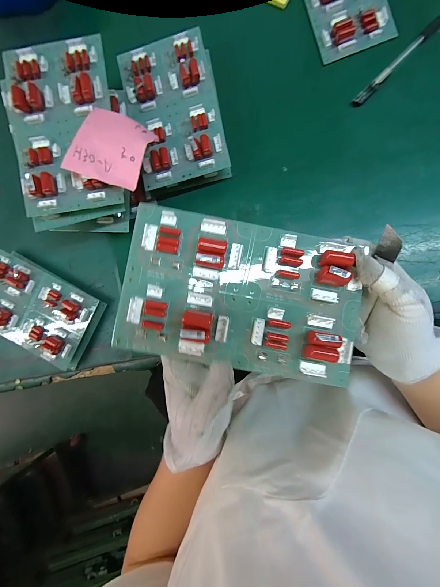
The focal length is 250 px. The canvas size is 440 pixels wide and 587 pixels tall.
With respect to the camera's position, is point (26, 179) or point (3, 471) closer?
point (26, 179)

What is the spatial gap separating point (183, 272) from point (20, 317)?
0.34 meters

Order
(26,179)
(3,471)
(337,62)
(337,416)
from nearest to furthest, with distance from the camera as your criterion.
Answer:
1. (337,416)
2. (26,179)
3. (337,62)
4. (3,471)

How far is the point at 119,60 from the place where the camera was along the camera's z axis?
34.4 centimetres

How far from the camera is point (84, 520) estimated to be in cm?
99.9

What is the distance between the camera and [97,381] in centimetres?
121.2

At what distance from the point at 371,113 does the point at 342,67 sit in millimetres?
76

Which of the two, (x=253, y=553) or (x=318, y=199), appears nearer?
(x=253, y=553)

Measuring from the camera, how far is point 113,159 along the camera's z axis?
10.60 inches

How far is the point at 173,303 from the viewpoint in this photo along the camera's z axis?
202 millimetres

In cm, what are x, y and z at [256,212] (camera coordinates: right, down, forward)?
(5.2, -11.5, 35.8)

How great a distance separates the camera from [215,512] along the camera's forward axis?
186mm

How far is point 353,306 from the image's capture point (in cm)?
20.5

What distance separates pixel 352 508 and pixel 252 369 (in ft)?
0.33

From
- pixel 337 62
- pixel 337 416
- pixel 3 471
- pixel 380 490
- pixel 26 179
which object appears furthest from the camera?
pixel 3 471

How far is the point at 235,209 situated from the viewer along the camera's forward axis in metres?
0.36

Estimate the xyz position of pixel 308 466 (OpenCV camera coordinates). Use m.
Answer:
(0.065, 0.127, 0.184)

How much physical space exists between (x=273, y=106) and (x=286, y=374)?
373mm

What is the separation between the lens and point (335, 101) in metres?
0.35

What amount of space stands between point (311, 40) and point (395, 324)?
40.5 centimetres

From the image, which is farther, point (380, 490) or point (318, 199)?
point (318, 199)

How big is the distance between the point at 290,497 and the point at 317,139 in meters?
0.41

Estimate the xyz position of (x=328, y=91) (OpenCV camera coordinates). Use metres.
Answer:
(0.150, -0.280, 0.349)
